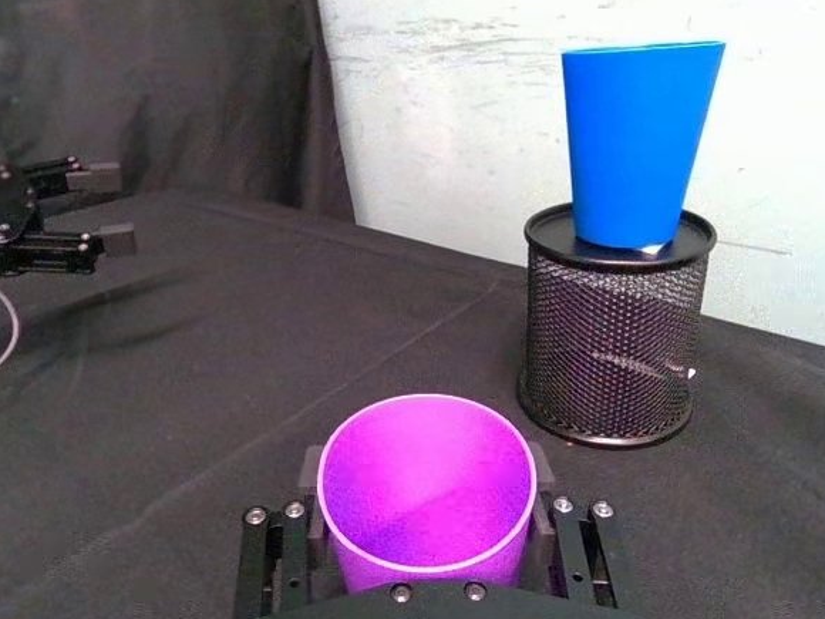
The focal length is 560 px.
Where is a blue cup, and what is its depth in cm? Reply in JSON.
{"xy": [637, 100], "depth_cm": 21.5}
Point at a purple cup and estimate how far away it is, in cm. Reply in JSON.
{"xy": [427, 474], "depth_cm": 16.7}
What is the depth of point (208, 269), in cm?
52.6
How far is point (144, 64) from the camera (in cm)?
76.4
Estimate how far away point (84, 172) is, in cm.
38.6
